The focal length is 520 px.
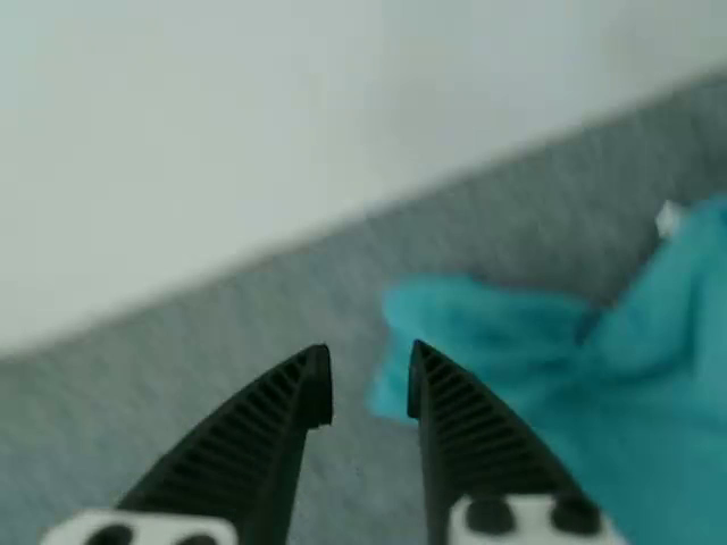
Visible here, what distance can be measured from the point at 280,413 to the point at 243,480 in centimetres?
2.0

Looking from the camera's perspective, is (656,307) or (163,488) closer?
(163,488)

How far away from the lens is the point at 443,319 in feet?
1.01

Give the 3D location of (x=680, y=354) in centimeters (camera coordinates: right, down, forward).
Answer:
(18.4, 4.9, 29.2)

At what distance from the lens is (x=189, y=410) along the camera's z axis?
0.34 metres

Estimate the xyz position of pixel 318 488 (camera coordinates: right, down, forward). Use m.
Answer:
(-0.021, 0.131, 0.309)

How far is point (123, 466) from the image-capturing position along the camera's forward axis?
0.34 m

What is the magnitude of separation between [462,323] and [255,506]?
23.8 centimetres

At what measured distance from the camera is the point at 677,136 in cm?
34.1

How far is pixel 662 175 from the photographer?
1.098 feet

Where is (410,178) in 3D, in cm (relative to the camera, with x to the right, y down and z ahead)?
(3.9, -6.2, 35.9)

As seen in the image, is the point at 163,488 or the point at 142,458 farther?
the point at 142,458

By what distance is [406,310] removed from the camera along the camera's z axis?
317 millimetres

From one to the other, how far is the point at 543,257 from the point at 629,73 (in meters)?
0.15

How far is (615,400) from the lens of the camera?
29.8 centimetres

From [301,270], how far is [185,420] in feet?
0.41

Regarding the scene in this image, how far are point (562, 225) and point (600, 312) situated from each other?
0.06m

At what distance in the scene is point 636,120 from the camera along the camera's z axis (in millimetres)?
349

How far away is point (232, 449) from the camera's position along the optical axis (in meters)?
0.10

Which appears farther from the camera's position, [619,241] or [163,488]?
[619,241]

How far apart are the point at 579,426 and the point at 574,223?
0.12m
